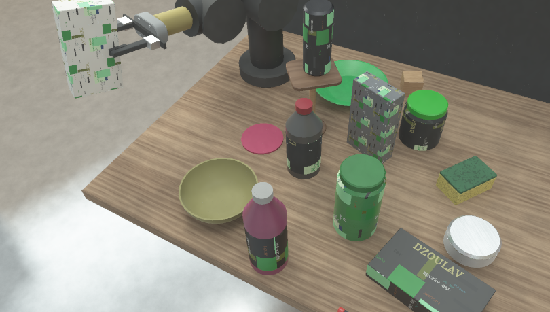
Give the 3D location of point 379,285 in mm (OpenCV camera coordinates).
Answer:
(167, 207, 727)

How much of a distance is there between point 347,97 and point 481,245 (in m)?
0.446

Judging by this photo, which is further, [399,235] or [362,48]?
[362,48]

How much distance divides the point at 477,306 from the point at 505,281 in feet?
0.318

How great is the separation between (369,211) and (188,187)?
339mm

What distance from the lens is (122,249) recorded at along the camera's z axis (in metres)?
1.761

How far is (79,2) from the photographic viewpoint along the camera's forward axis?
2.471 feet

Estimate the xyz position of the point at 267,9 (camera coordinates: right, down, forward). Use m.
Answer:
(-0.015, -0.302, 0.935)

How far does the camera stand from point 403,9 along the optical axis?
3.831 feet

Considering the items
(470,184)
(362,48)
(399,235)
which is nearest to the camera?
(399,235)

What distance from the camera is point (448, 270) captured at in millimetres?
703

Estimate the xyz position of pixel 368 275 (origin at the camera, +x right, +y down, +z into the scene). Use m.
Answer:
(0.150, 0.193, 0.735)

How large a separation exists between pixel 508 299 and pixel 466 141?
0.342m

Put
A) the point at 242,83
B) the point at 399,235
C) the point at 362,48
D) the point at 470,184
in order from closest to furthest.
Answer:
the point at 399,235
the point at 470,184
the point at 242,83
the point at 362,48

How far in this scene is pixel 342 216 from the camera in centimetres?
74.7

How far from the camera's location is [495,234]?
0.745 meters

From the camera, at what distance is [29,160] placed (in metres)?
2.108

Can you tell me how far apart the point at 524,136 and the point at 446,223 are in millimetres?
298

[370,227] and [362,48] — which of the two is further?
[362,48]

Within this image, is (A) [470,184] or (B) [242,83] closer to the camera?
(A) [470,184]

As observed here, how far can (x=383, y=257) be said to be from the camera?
0.722 m

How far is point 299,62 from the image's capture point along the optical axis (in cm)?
89.2

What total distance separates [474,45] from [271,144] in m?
0.596
